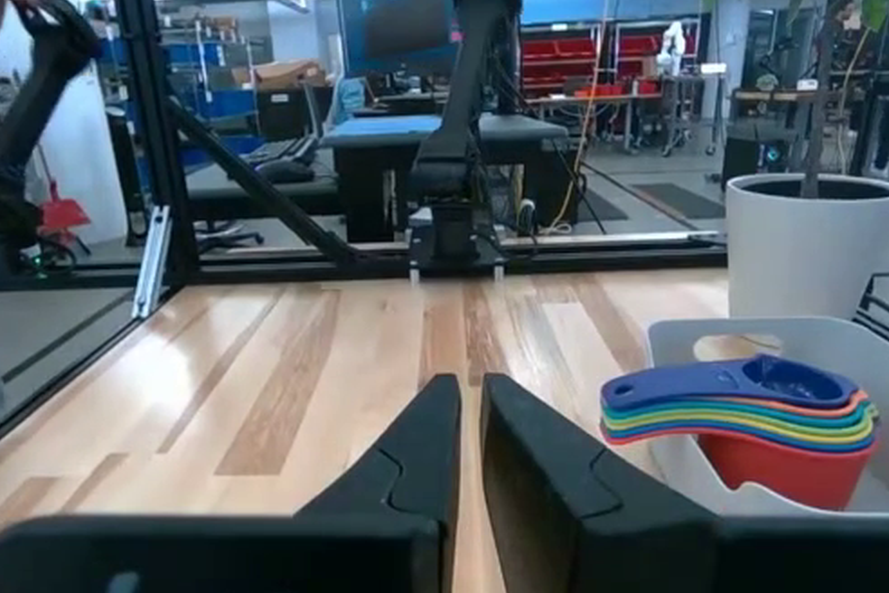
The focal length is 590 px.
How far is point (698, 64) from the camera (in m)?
3.936
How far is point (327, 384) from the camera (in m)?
0.501
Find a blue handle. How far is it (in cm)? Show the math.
Position in the image: (767, 378)
Edges: (607, 383), (848, 381)
Size in pixels = √((848 − 607)² + (383 − 381)²) = 241 px
True size ≈ 12.7 cm
Depth = focal length × true size / size in pixels = 590 × 12.7 / 241 = 31.1 cm
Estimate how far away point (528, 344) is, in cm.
55.6
